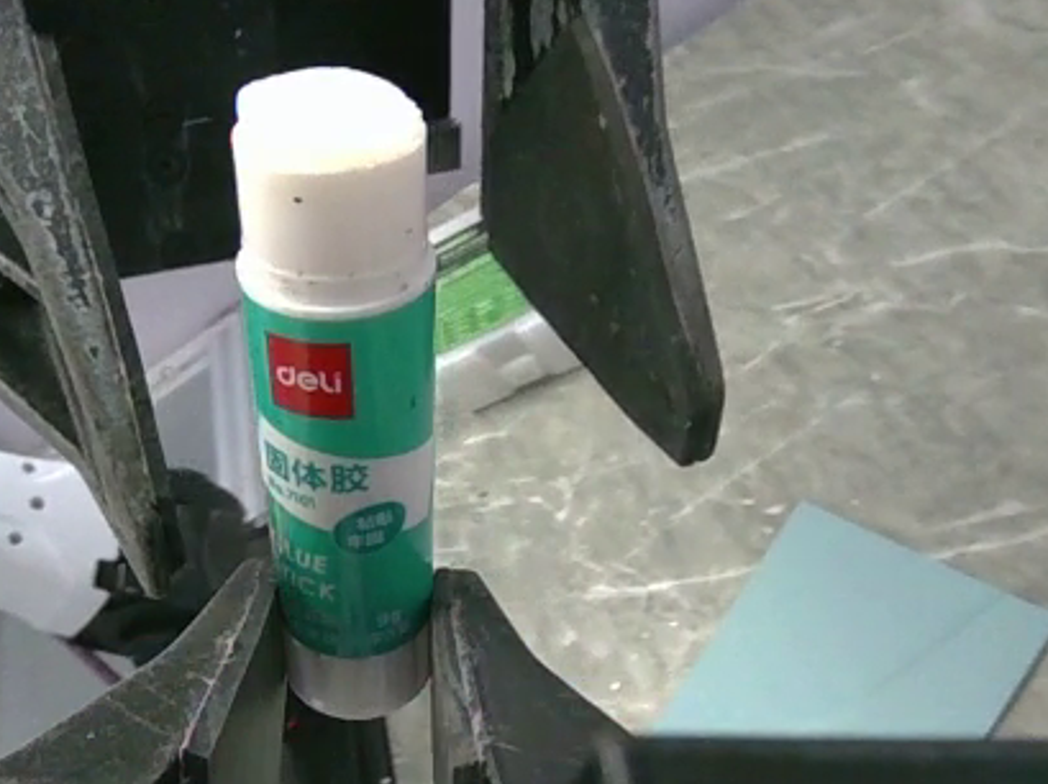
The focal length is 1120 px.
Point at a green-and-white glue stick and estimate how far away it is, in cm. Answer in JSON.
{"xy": [334, 265], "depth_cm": 10.1}
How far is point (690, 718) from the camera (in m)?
0.46
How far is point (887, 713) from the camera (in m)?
0.41
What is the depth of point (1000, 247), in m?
0.47
